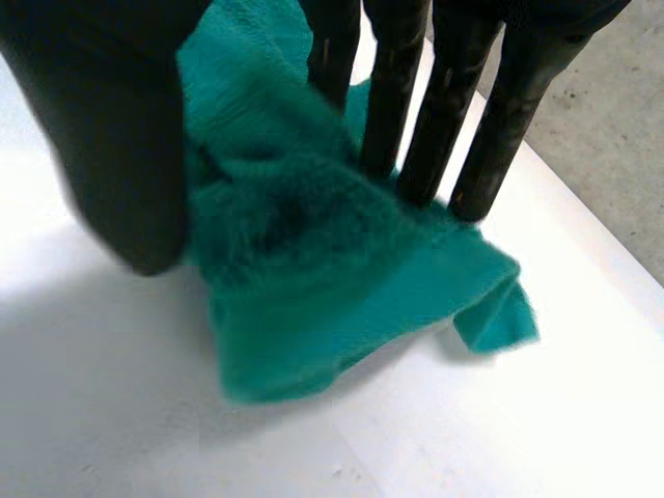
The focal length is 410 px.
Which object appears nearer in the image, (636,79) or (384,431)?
(384,431)

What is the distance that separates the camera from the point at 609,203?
53.1 centimetres

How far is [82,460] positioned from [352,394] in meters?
0.09

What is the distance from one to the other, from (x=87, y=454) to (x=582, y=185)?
60.9cm

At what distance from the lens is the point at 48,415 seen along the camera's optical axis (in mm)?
113

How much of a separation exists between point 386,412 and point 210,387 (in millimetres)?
68

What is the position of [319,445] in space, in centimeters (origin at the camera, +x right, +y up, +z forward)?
(-0.3, -6.7, 13.6)

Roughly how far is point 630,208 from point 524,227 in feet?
0.85

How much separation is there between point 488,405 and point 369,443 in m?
0.08

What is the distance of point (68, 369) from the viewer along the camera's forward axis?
0.12 metres

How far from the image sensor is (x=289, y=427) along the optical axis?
0.14 metres

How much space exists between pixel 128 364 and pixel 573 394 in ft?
0.80

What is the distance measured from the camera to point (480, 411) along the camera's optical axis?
0.614 ft

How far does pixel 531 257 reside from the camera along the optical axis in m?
0.34

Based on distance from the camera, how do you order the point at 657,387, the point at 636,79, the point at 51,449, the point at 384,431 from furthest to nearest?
the point at 636,79 → the point at 657,387 → the point at 384,431 → the point at 51,449

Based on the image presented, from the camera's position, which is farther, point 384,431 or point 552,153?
point 552,153

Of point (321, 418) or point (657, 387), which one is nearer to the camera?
point (321, 418)

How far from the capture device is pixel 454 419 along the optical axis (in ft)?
0.58

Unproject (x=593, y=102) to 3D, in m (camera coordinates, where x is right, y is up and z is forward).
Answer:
(0.335, 0.181, 0.510)

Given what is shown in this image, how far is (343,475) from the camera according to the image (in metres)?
0.14

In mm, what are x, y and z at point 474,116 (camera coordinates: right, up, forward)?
(176, 155, 489)

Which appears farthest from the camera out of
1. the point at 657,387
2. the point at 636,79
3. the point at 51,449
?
the point at 636,79

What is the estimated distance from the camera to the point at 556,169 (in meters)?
0.56
